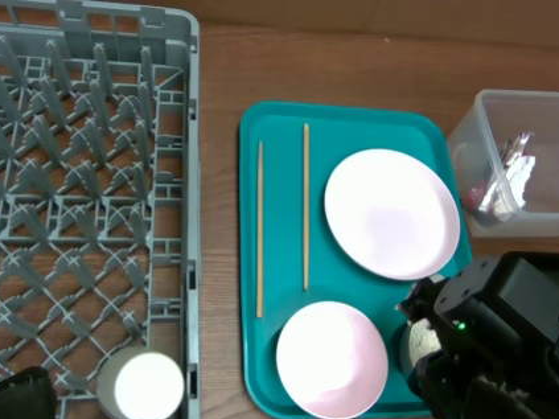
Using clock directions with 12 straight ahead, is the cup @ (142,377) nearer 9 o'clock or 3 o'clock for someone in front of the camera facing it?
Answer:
3 o'clock
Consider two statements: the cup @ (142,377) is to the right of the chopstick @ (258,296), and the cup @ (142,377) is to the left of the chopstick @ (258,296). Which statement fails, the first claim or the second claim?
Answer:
the first claim
